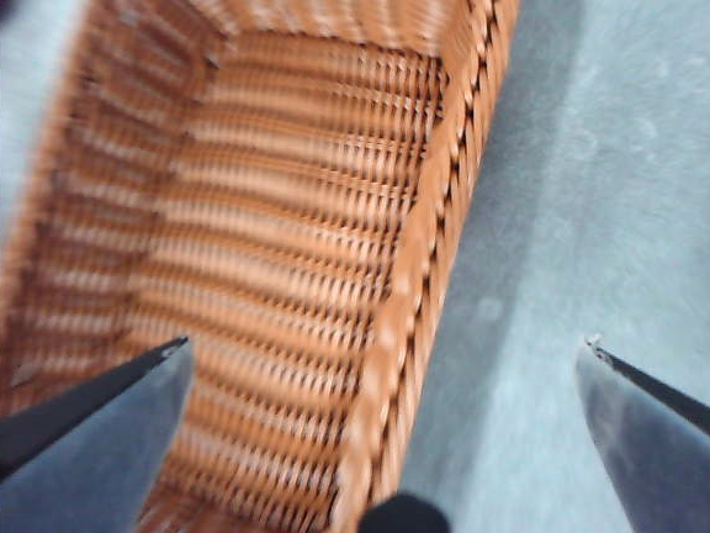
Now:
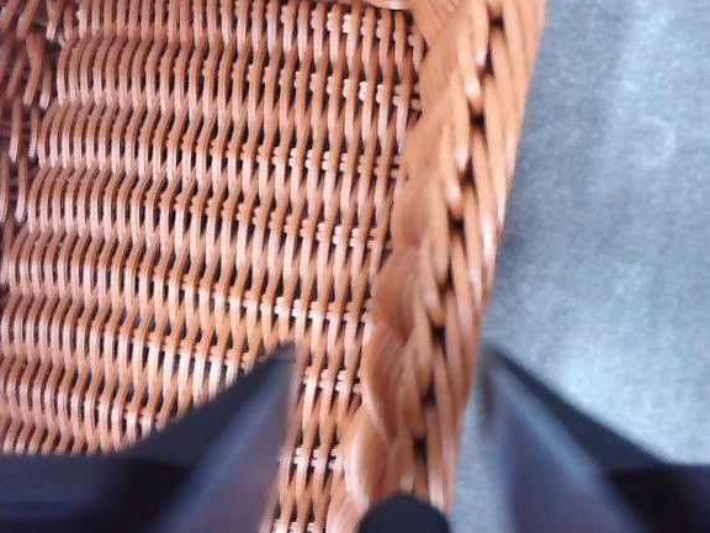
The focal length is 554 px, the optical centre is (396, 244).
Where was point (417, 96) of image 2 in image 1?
[440, 108]
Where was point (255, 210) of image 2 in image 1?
[333, 172]
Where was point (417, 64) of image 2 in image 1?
[442, 89]
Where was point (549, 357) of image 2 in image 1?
[511, 276]
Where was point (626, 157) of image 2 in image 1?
[566, 153]
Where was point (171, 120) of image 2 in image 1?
[284, 115]
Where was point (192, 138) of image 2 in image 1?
[297, 126]
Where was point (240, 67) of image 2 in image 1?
[333, 85]
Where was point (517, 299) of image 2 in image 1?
[493, 238]
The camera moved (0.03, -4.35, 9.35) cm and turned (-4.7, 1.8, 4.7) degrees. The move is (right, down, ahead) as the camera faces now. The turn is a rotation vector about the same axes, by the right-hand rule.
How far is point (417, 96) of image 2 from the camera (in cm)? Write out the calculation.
Same point in image 1: (440, 108)
Lens distortion: small
Without the rotation = (440, 108) rotated by (4.7, -1.8, -4.7) degrees = (410, 57)
Disparity in y = 57 - 96 = -39 px
Pixels from centre = 57 - 244 = -187 px
Depth = (focal length × move down - pixels from centre × move ahead) / disparity = (554 × (-4.35) - (-187) × 9.35) / (-39) = (-2409.9 - (-1748.45)) / (-39) = -661.45 / (-39) = 17.0 cm
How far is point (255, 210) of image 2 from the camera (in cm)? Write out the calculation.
Same point in image 1: (333, 172)
Lens distortion: small
Without the rotation = (333, 172) rotated by (4.7, -1.8, -4.7) degrees = (307, 131)
Disparity in y = 131 - 210 = -79 px
Pixels from centre = 131 - 244 = -113 px
Depth = (focal length × move down - pixels from centre × move ahead) / disparity = (554 × (-4.35) - (-113) × 9.35) / (-79) = (-2409.9 - (-1056.55)) / (-79) = -1353.35 / (-79) = 17.1 cm
